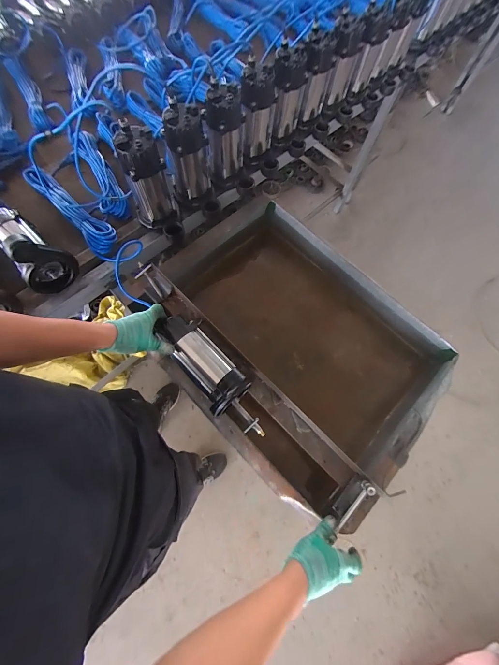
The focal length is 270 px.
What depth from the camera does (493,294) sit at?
5.364 feet

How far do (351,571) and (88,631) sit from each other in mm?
458

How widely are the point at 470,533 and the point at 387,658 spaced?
24.17 inches

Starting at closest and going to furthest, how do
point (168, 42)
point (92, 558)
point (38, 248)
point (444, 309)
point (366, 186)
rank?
point (92, 558)
point (38, 248)
point (168, 42)
point (444, 309)
point (366, 186)

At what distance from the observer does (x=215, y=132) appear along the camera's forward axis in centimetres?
69.0

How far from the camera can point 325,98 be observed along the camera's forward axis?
88.1 centimetres

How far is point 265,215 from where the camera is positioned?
34.20 inches

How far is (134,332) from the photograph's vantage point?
1.673ft

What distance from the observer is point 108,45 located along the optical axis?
3.082ft

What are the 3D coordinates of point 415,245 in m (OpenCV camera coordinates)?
(1.091, -0.573, 1.787)

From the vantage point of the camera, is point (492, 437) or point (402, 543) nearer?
point (402, 543)

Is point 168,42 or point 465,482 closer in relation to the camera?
point 168,42

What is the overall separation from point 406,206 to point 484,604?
2.10 metres

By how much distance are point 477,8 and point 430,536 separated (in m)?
2.32

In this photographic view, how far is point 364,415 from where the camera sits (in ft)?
2.69

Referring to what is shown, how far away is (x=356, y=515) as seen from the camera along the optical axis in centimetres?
57.8

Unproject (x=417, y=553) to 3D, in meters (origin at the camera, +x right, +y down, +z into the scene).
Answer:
(0.751, 0.989, 1.219)

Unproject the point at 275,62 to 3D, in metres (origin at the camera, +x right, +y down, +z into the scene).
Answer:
(0.066, -0.691, 0.695)

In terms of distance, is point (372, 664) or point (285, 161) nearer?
point (285, 161)

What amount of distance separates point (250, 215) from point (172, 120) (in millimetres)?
324

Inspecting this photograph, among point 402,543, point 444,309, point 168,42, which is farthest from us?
point 444,309

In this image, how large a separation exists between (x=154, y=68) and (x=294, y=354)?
1145mm

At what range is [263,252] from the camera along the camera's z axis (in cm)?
95.6
